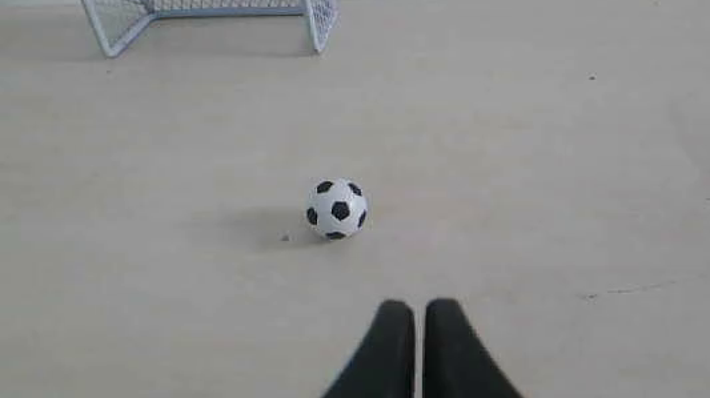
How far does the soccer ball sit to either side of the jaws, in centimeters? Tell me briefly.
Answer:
Measured left/right from the fingertips, the soccer ball sits 4.7 cm left.
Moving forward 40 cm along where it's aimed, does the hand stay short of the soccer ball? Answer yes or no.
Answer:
No.
